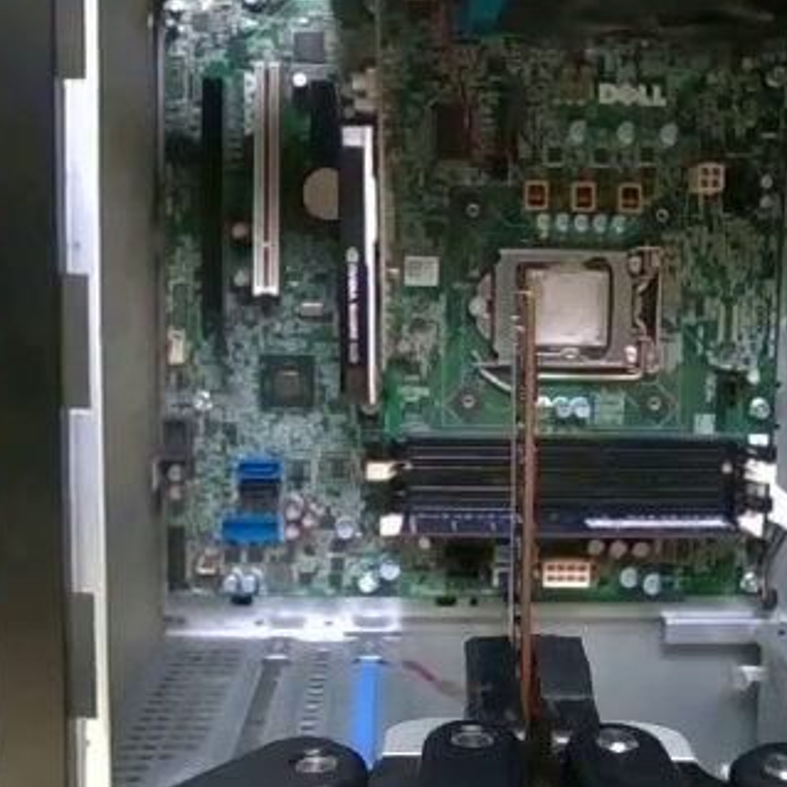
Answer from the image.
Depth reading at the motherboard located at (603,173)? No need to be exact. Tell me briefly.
The camera is 0.38 meters from the motherboard located at (603,173).
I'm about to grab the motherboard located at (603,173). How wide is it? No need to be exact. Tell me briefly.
I'd say 0.24 meters.
